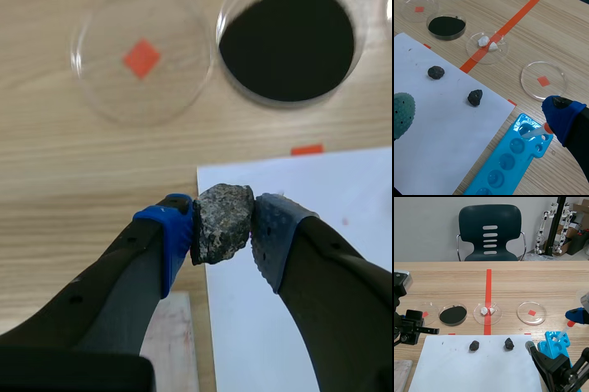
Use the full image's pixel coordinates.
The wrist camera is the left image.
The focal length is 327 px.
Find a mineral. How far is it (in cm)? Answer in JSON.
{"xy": [223, 224], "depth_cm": 12.7}
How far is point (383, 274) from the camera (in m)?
0.08
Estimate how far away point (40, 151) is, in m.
0.21
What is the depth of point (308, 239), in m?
0.10
